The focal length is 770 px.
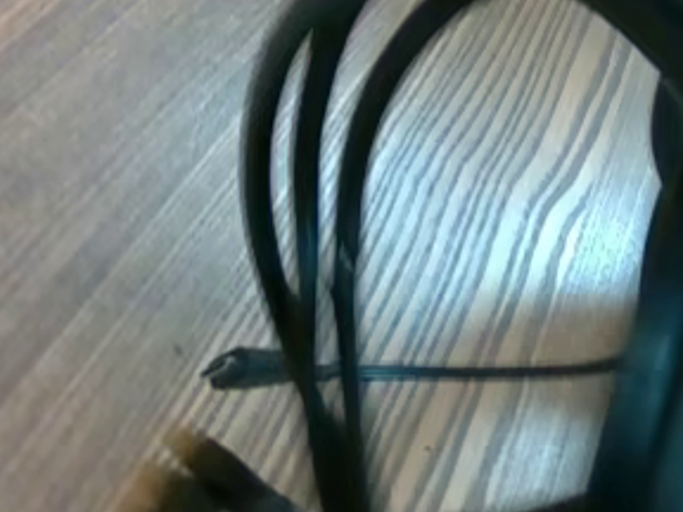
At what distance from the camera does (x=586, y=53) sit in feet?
1.585

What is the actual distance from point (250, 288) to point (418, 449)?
0.100 m

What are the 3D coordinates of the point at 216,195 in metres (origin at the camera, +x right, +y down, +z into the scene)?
(-0.051, -0.026, 0.345)

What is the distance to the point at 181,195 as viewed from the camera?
1.112ft

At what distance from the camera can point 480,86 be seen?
43.2 cm

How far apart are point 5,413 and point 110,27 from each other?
0.168 metres

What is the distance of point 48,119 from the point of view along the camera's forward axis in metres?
0.330

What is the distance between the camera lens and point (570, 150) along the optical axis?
0.443m

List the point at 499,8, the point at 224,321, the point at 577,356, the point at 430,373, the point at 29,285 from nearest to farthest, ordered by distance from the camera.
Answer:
the point at 29,285, the point at 224,321, the point at 430,373, the point at 577,356, the point at 499,8

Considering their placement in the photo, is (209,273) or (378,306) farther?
(378,306)

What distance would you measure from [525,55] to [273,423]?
0.273 m

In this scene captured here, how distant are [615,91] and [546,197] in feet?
0.381

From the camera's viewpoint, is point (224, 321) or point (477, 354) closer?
point (224, 321)

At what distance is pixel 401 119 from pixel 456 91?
4.5 cm

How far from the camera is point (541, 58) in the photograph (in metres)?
0.463

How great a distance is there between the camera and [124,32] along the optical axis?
14.08 inches

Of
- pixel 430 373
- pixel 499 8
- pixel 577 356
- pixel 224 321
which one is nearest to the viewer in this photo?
pixel 224 321

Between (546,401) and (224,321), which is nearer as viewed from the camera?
(224,321)

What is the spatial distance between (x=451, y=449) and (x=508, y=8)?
0.908 ft

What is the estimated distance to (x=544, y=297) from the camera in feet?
1.298

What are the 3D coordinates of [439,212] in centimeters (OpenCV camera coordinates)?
(5.1, -2.2, 38.9)

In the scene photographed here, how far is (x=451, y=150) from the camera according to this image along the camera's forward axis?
1.333ft

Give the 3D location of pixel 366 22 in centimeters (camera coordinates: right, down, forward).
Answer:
(1.5, -12.3, 41.3)
